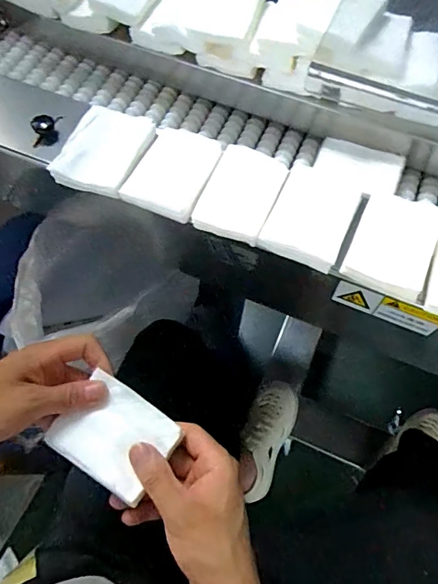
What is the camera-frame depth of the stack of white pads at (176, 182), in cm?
44.6
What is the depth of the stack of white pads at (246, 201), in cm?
42.9
